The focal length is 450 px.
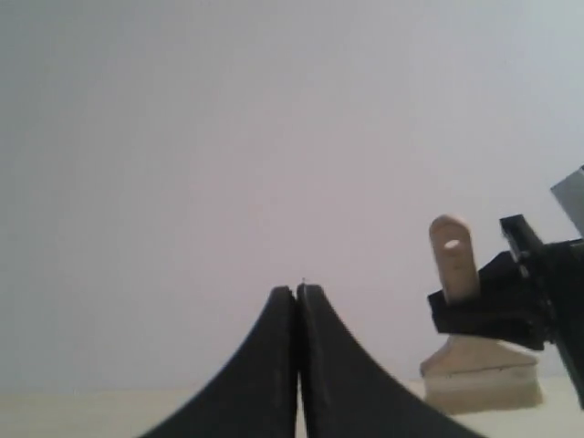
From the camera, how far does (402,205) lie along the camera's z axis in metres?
0.691

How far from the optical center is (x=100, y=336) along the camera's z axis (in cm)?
65.1

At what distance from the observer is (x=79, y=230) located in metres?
0.630

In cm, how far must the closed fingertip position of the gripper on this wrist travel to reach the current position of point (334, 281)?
58.2

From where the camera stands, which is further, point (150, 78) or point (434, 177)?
point (434, 177)

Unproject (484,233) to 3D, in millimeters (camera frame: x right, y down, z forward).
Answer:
(307, 54, 715)

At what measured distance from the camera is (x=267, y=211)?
66.2 cm

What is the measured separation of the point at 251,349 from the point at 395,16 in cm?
66.2

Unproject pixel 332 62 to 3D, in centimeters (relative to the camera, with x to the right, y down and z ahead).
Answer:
(6.1, -19.7, 65.2)

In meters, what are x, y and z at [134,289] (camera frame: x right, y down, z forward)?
(-0.224, 0.131, 0.650)

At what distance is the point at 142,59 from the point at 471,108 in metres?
0.484

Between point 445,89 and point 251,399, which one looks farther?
point 445,89

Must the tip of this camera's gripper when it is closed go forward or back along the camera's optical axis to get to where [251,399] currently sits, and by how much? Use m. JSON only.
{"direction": "back", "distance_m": 0.051}

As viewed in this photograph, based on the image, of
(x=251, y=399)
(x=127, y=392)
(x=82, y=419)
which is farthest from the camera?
(x=127, y=392)

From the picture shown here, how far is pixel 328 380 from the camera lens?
74 millimetres

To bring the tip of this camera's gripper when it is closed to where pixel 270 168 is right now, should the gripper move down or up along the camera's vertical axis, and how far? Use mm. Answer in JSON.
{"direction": "up", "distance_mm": 76}

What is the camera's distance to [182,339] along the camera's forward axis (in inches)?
26.29

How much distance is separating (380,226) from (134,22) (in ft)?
1.491

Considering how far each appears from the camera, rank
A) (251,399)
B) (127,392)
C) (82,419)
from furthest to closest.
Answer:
(127,392)
(82,419)
(251,399)

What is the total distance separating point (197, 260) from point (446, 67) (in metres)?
0.467

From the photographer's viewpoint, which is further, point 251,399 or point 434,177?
point 434,177

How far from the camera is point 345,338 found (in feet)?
0.290

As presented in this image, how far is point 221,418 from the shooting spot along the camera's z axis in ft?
0.207

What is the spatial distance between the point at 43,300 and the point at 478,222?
65.4 cm

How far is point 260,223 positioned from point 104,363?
30.3 cm

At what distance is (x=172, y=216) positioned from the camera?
64.4 cm

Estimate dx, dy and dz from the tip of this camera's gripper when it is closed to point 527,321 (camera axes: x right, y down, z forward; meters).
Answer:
(0.123, 0.033, 0.119)
